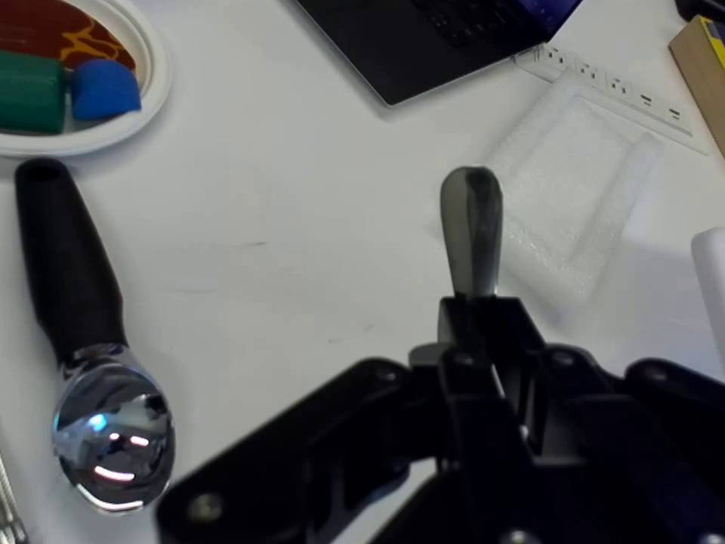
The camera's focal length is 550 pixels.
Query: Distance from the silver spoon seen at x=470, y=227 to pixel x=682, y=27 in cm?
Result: 75.5 cm
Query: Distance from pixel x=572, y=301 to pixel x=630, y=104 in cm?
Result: 30.7 cm
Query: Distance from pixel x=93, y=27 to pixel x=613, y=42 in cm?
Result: 55.3 cm
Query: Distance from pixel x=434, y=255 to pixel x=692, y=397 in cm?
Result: 27.0 cm
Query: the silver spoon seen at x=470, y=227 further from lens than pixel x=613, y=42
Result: Nope
